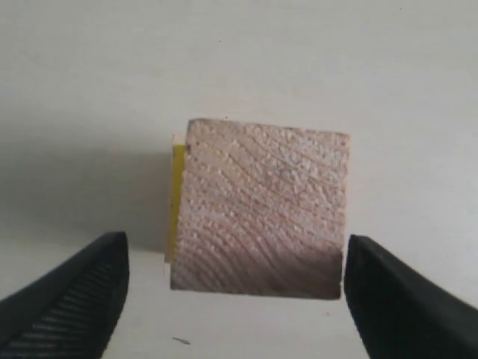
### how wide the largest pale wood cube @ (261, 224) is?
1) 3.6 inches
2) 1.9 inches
2

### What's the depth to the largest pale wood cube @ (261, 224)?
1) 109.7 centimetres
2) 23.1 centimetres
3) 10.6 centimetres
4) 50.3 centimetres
3

